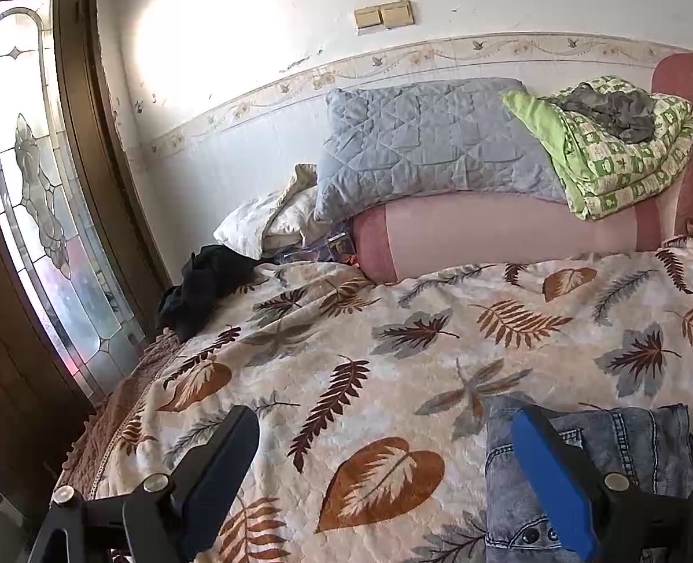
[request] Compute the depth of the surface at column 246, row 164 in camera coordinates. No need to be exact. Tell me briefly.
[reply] Somewhere near 114 centimeters.
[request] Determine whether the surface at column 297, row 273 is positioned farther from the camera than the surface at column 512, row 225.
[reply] Yes.
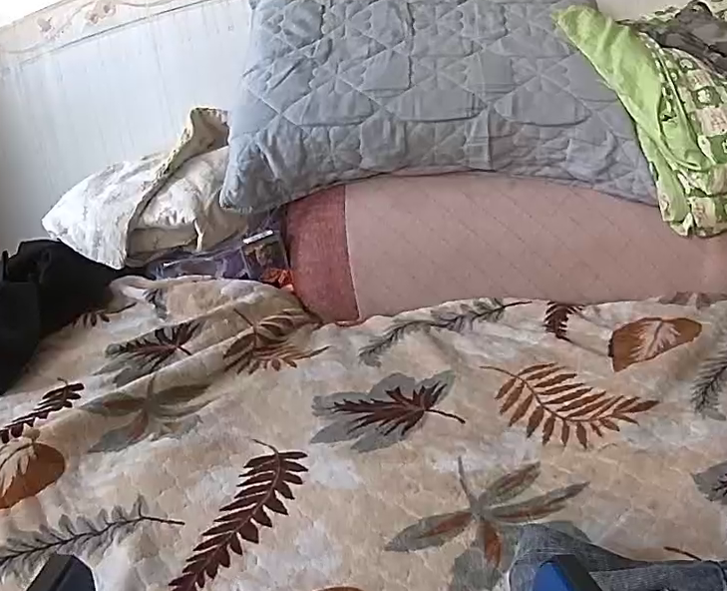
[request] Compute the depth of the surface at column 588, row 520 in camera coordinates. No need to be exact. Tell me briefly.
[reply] Somewhere near 43 centimeters.
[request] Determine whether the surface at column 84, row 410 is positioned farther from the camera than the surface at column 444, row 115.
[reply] No.
